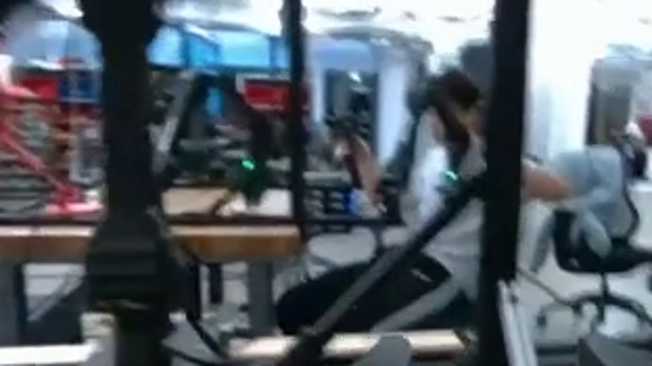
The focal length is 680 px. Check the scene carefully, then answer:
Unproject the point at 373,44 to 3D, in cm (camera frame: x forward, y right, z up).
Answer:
(399.6, 28.5, 78.5)

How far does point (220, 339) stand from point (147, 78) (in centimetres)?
29.9

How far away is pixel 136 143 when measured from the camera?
2.092ft

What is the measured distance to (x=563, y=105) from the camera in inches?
142.75

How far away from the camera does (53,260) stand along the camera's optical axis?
1.695 m

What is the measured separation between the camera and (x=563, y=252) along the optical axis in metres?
3.264

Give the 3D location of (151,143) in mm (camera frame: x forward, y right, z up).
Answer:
(640, -151, 33)

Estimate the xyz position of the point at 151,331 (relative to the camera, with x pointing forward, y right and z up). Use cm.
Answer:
(69.7, -17.0, -14.9)

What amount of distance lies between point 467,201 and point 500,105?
0.340 feet

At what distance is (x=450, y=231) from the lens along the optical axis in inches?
27.52

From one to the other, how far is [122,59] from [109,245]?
0.173 m

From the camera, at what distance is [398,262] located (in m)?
0.688

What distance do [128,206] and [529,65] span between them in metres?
0.409

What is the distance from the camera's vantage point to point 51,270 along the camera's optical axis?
187.4 centimetres

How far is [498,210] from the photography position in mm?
693

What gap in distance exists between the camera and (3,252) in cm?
169.5
